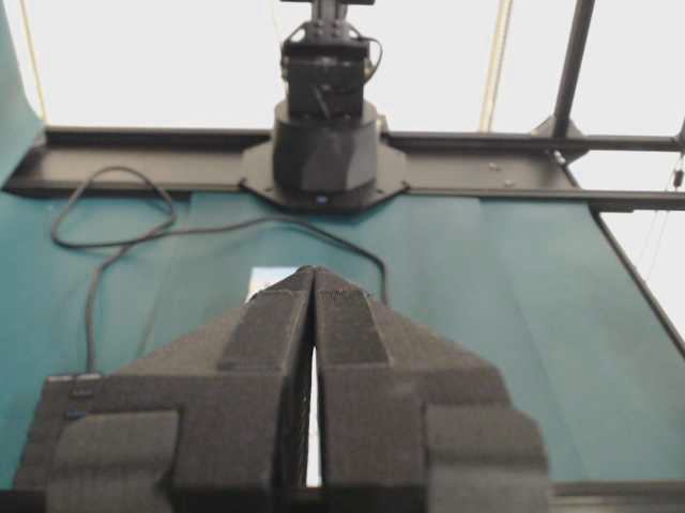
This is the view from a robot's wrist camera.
Q1. Find how much deeper the surface at (218, 267) is than the surface at (581, 385) in this image. Give it in mm. Digits only.
A1. 129

Q2. Find how much deeper the surface at (406, 33) is than the surface at (393, 328) in this image. Give it in mm. Digits only.
A2. 913

Q3. Find how much deeper the surface at (450, 229) is than the surface at (581, 459) in this image. Give it in mm. Digits only.
A3. 272

Q4. Can you estimate how far the surface at (581, 385) is from the surface at (406, 33)? Give it in mm. Digits only.
A4. 644

Q5. Any idea how far the surface at (218, 267) is from the surface at (592, 406)? Give it in mm. Digits only.
A5. 366

Q6. distance from camera to the surface at (592, 406)? Give it in mm. Digits only.
A6. 533

